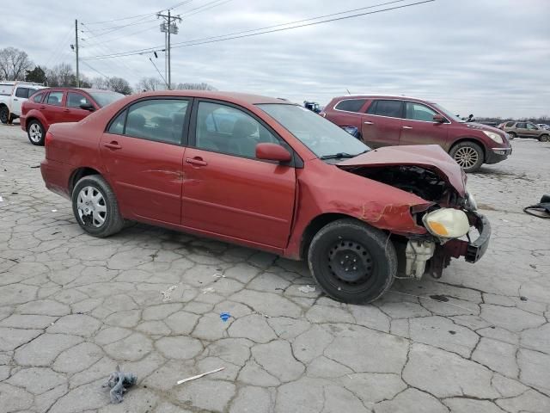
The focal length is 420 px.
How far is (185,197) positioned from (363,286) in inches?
69.2

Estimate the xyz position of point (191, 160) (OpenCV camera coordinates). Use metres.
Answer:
(-0.75, -0.41, 3.75)

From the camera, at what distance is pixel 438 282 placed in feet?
12.6

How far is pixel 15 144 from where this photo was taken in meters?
12.1

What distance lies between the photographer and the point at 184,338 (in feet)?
9.08

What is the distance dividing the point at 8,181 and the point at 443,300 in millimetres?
7025

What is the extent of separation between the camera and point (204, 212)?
3773 millimetres

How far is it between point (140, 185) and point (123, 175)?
239mm

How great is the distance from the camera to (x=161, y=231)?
4891mm

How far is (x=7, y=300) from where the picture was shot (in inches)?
124

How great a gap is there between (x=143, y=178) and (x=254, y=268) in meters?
1.37

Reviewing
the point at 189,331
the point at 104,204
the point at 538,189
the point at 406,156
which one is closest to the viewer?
the point at 189,331

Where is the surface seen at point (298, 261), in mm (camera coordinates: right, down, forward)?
(234, 550, 4172)

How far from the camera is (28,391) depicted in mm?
2225

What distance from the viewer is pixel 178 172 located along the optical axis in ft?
12.5

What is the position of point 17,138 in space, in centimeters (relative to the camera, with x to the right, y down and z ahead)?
(-824, -216, 1348)

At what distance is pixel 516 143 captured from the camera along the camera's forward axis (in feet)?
100

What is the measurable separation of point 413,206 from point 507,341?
1.13m

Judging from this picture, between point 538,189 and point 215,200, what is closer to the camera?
point 215,200

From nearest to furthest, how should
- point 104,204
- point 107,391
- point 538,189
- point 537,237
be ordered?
point 107,391 < point 104,204 < point 537,237 < point 538,189

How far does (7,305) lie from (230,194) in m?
1.86
